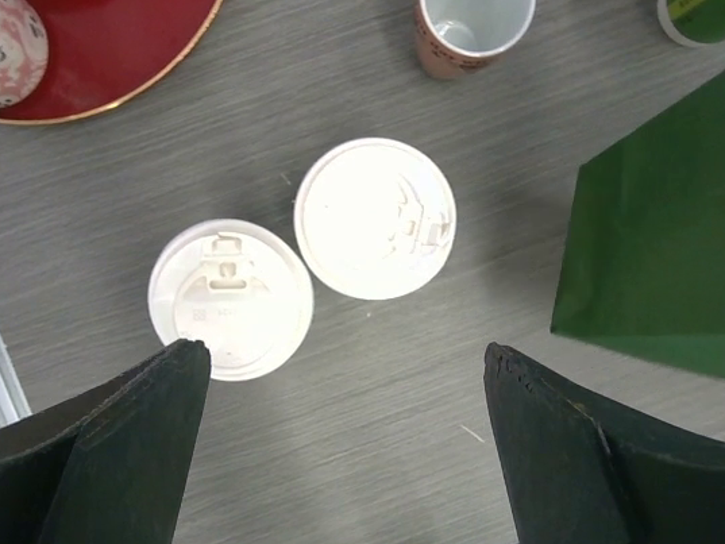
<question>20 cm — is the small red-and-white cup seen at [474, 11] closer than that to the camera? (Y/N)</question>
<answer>N</answer>
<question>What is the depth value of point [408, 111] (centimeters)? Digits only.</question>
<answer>39.9</answer>
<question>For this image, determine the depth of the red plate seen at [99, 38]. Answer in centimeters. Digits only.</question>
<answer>38.1</answer>
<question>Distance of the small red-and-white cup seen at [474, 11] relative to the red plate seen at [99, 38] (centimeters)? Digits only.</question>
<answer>26.9</answer>
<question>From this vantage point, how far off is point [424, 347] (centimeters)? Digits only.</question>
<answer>40.9</answer>
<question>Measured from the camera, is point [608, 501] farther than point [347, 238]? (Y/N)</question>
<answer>N</answer>
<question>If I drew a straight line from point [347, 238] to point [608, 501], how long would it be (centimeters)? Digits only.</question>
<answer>22.3</answer>
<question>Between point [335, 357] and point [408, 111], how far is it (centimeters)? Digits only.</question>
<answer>19.3</answer>
